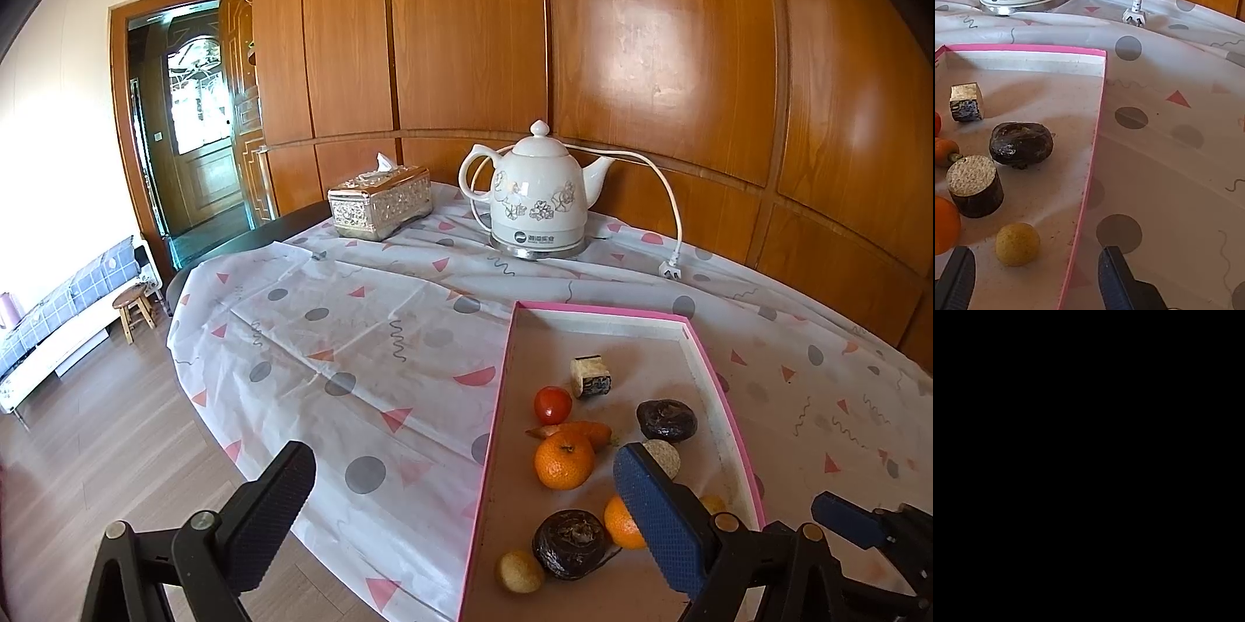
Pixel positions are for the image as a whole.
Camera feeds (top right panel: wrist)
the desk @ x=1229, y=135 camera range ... 297 millimeters
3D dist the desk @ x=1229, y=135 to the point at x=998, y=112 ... 220 millimeters
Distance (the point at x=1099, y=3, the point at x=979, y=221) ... 428 millimeters
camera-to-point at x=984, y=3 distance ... 485 millimeters
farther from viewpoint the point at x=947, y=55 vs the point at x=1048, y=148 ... the point at x=947, y=55
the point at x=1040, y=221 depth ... 213 millimeters
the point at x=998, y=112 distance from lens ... 292 millimeters
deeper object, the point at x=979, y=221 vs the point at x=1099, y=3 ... the point at x=1099, y=3
